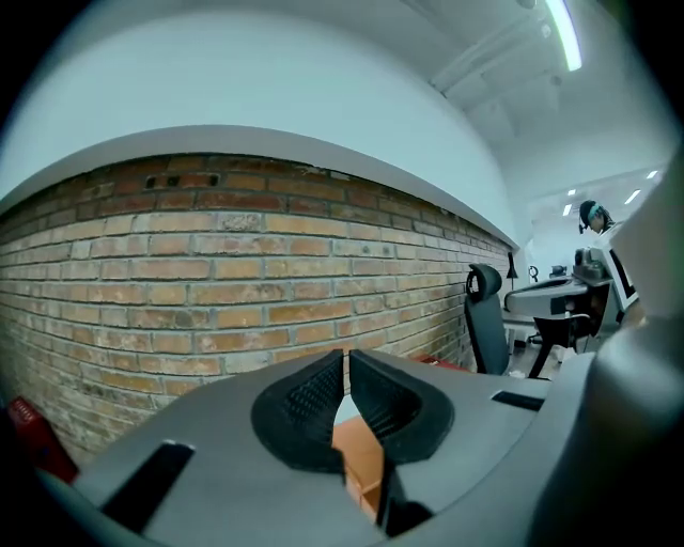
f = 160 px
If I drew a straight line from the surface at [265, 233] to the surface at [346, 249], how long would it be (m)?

0.223 m

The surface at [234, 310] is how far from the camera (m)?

0.324 m

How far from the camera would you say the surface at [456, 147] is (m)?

0.663 m

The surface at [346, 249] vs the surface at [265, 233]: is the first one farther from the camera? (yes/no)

yes

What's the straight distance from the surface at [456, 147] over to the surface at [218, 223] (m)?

1.162 m

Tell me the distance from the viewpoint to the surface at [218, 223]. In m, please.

0.317 m

